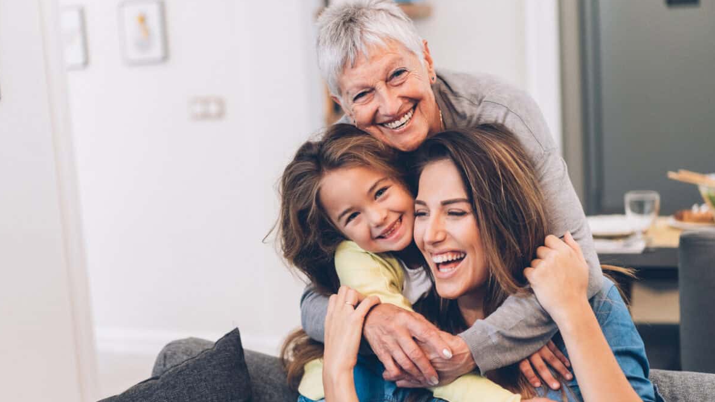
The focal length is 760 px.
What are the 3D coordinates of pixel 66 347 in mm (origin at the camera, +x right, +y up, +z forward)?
(-828, -418, 2145)

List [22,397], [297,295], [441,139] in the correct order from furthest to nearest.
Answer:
1. [297,295]
2. [22,397]
3. [441,139]

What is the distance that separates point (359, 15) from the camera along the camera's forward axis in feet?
5.10

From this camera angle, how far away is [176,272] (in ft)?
13.1

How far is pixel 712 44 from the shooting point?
3.66m

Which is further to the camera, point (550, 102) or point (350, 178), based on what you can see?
point (550, 102)

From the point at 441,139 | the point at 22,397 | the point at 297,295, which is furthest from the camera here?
the point at 297,295

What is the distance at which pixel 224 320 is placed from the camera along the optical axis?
396 cm

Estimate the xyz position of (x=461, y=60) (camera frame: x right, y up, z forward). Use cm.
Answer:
(52, 71, 383)

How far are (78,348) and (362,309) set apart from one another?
1.13 meters

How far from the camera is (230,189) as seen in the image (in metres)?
3.81

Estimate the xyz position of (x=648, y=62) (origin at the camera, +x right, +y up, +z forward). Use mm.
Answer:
(1445, 689, 3759)

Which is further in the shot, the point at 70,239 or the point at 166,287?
the point at 166,287

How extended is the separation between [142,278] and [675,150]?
2847mm

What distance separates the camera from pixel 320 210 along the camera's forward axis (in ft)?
5.41

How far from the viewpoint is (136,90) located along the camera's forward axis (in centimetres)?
391

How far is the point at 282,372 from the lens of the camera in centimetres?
163

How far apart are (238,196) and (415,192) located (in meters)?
2.30

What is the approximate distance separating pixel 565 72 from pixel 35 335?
2802mm

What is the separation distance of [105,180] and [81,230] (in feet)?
6.21

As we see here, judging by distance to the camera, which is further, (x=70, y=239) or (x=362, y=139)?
(x=70, y=239)

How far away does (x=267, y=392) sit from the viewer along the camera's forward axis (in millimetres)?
1588

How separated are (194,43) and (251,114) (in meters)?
0.49
